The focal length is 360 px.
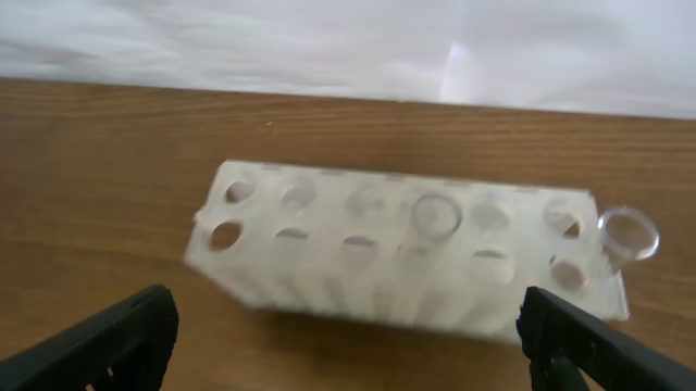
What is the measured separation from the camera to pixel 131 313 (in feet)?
0.272

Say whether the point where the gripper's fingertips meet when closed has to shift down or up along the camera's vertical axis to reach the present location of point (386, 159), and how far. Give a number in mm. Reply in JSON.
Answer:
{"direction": "up", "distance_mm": 63}

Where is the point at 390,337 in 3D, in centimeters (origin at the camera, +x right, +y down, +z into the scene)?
(2.8, 8.7, 22.2)

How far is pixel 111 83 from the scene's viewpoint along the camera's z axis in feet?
1.192

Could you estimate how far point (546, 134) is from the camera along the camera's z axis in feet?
0.957

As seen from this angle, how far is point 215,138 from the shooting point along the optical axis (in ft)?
1.035

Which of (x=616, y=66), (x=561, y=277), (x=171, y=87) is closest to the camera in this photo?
(x=561, y=277)

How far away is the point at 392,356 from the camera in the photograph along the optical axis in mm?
217

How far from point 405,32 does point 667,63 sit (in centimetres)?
18.8

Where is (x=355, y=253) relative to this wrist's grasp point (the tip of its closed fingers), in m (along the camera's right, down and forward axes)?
(0.004, -0.006, 0.060)

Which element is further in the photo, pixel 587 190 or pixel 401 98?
pixel 401 98

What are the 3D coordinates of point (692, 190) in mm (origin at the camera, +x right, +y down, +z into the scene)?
(251, -6, 257)

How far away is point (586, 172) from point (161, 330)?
0.298 m

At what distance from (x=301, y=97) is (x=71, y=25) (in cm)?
20.9

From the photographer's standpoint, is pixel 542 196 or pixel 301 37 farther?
pixel 301 37

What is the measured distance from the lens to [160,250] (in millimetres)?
264

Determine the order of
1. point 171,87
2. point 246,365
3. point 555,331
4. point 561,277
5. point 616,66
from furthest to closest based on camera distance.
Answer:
1. point 171,87
2. point 616,66
3. point 246,365
4. point 561,277
5. point 555,331

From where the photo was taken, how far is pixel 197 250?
162 millimetres

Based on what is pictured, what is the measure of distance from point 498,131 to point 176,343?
288 millimetres

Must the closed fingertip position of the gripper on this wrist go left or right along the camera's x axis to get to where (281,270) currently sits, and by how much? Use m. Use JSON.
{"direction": "left", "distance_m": 0.031}

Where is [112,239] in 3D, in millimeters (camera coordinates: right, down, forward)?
(-180, 31, 272)

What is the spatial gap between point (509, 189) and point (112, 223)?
28.5 cm

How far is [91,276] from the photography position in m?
0.257

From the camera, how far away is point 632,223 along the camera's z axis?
24.8cm

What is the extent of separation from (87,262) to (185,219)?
2.99 inches

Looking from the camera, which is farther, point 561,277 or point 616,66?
point 616,66

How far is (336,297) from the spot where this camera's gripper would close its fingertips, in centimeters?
12.6
